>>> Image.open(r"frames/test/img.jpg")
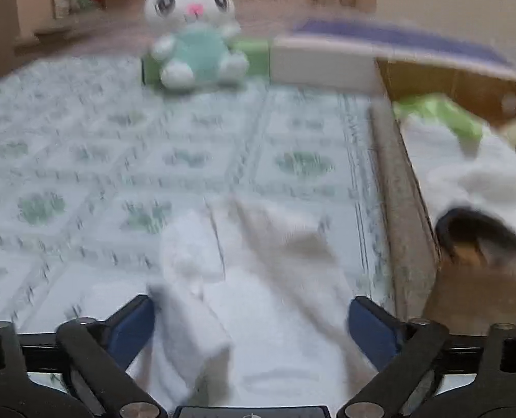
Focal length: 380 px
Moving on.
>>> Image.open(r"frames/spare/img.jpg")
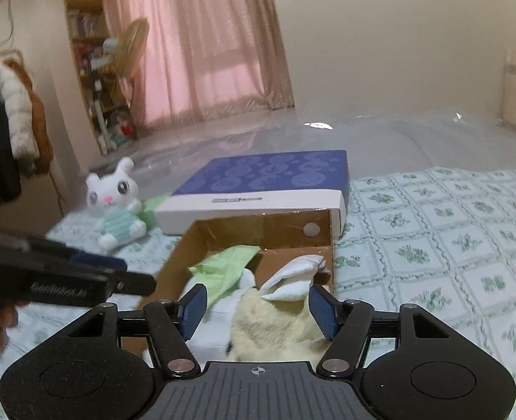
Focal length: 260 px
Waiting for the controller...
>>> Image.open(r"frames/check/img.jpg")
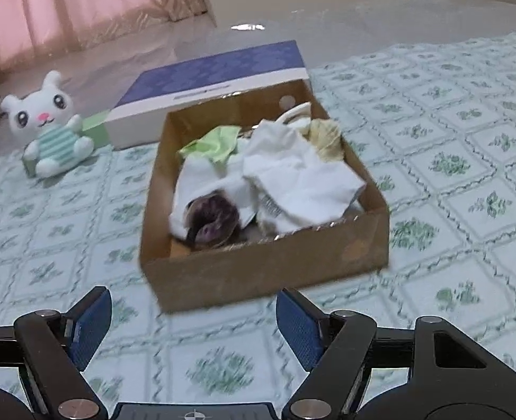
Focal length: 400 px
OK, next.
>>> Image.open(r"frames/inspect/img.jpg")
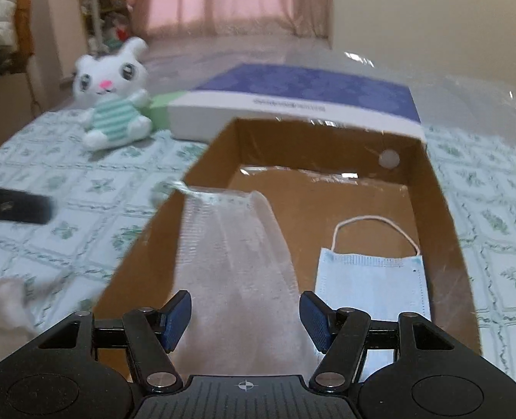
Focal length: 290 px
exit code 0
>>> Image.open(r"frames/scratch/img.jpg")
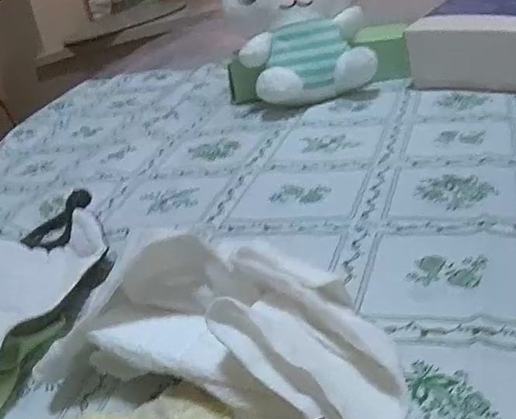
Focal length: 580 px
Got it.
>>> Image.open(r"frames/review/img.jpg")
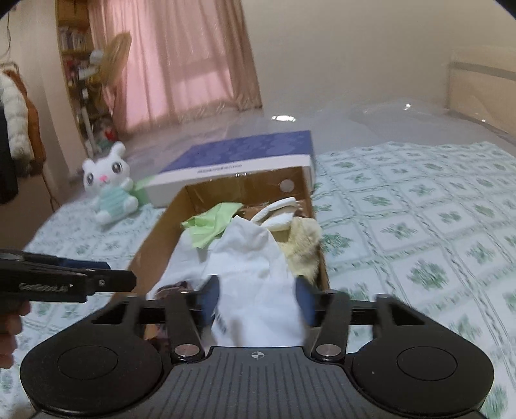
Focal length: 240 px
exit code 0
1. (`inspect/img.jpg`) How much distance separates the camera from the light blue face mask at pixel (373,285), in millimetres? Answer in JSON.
{"result_mm": 209}
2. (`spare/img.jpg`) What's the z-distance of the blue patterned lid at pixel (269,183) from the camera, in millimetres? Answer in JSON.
{"result_mm": 491}
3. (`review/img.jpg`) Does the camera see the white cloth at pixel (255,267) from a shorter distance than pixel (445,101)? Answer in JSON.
{"result": true}
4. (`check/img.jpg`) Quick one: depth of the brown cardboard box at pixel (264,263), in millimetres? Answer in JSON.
{"result_mm": 326}
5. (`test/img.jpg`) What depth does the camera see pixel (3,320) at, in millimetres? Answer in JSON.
{"result_mm": 175}
